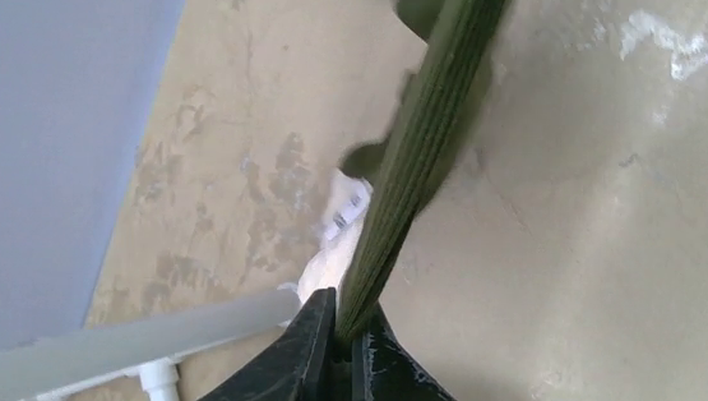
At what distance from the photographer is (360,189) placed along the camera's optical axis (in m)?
0.46

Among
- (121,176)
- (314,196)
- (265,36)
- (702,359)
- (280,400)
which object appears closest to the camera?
(280,400)

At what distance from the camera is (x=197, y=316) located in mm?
340

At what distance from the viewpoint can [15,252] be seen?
0.54 meters

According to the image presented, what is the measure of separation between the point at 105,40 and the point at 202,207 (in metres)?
0.18

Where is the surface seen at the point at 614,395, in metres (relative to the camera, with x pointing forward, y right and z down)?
(0.366, 0.179, 0.133)

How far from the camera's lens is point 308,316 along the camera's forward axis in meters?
0.12

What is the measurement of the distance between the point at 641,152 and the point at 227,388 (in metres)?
0.36

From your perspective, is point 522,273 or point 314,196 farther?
point 314,196

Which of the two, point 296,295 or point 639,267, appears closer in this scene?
point 639,267

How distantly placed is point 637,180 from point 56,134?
0.50m

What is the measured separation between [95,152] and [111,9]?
0.14 meters

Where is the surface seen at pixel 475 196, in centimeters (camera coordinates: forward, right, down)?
(41.7, 9.3, -0.3)

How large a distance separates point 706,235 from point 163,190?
0.48 m

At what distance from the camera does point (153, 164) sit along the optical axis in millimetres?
577

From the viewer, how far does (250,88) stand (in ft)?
1.71

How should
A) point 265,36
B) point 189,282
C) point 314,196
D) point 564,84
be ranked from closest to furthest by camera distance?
point 564,84 → point 314,196 → point 265,36 → point 189,282

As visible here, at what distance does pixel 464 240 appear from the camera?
0.42 metres

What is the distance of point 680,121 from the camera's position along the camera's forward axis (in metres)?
0.35

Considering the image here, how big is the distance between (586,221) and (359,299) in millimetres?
307

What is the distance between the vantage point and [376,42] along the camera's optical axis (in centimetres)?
46.1

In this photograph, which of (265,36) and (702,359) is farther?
(265,36)

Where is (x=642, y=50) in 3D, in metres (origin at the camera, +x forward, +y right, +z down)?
(0.366, 0.196, -0.102)
